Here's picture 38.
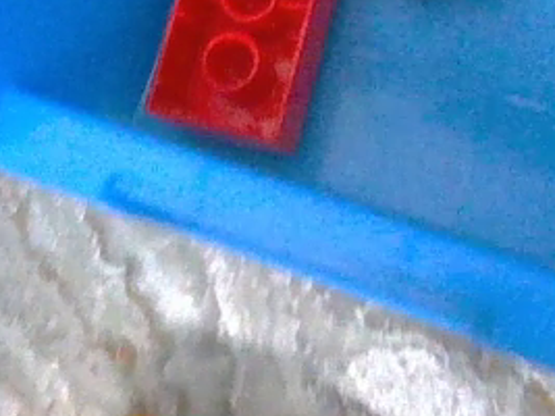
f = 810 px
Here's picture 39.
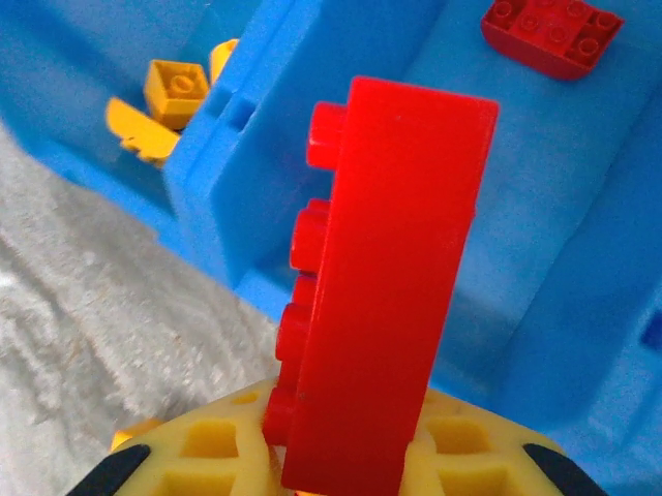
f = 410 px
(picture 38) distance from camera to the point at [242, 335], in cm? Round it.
20
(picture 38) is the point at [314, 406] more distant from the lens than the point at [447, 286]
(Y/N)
Y
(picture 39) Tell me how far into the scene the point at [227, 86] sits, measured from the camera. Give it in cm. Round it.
14
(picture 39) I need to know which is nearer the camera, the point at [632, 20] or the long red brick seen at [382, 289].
long red brick seen at [382, 289]
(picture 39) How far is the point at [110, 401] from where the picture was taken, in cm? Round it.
26
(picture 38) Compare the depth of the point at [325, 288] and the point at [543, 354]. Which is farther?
point at [325, 288]
